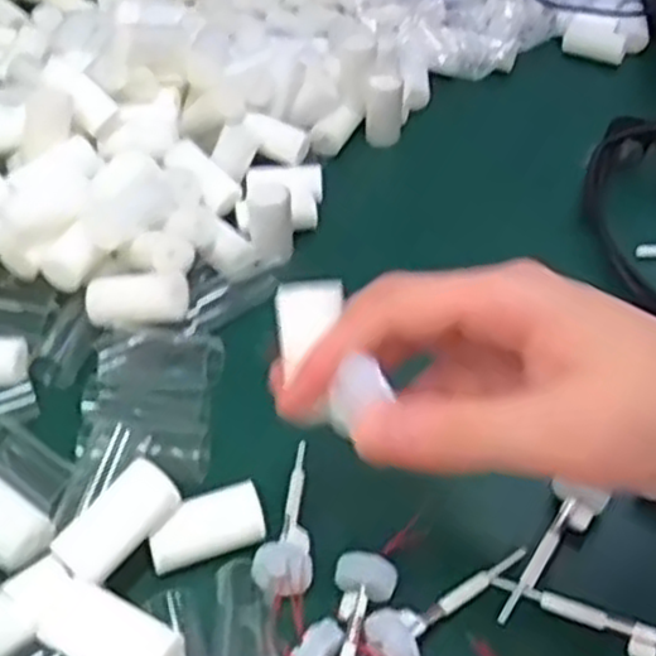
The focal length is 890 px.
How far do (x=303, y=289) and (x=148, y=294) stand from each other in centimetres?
11.5

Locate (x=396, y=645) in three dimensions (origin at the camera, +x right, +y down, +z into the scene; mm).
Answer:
(22, 100, 300)

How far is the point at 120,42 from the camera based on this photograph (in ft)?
1.52

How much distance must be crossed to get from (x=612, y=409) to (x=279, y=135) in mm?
281

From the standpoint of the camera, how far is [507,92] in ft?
1.88

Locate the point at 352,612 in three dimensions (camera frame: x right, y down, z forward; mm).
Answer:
(9, 94, 315)

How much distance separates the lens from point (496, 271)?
0.26 m

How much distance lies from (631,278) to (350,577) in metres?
0.21

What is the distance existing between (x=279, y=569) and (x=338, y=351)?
0.09 meters

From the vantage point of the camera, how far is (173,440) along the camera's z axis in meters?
0.36

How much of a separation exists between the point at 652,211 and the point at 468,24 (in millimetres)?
184

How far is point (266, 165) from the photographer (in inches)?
18.56

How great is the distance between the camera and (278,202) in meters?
0.42

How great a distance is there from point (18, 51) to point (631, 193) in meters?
0.36

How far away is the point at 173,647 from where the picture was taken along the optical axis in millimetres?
282

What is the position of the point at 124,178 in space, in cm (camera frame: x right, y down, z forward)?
(-10.0, -7.4, 43.3)

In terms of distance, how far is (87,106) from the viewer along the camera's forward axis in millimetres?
443

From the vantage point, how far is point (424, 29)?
548 millimetres
